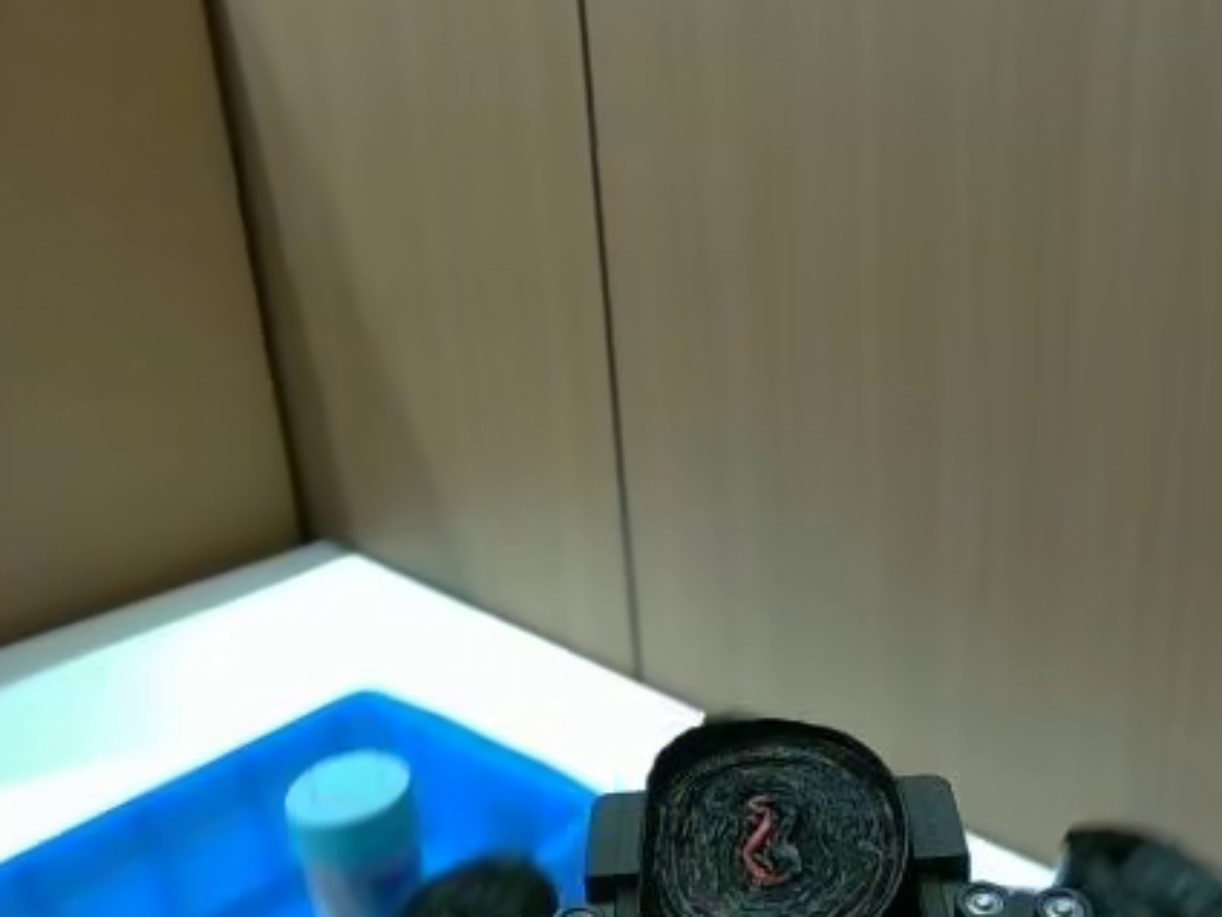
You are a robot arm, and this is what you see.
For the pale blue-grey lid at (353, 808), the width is 0.05 m.
